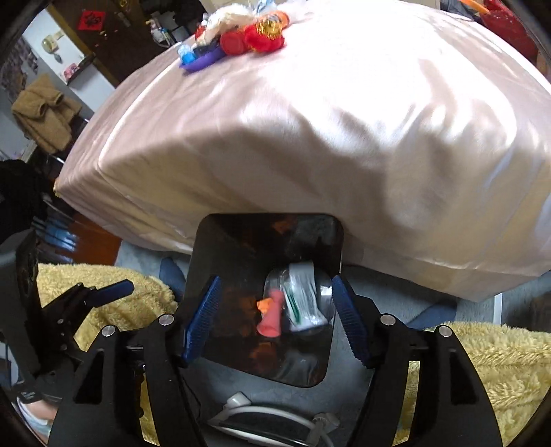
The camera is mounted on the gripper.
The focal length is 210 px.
Pick the nearer of the point at column 394, row 162 and the purple dish at column 203, row 61.
the point at column 394, row 162
How far into the scene is the point at column 413, row 182, counting from the camera? Roughly is fine.
~10 centimetres
How far away does the point at column 180, row 158 sit from the point where this was shot? Roughly is fine.
~14 centimetres
I need to know: is the point at column 145, row 147 nearer the camera than the point at column 161, row 209 is? True or false?
true
distance from camera to the point at column 250, row 94? Roughly is fine.
~11 centimetres
How much is the distance from the point at column 161, row 209 to the purple dish at column 203, row 61? Roughly is fine.
~19 centimetres
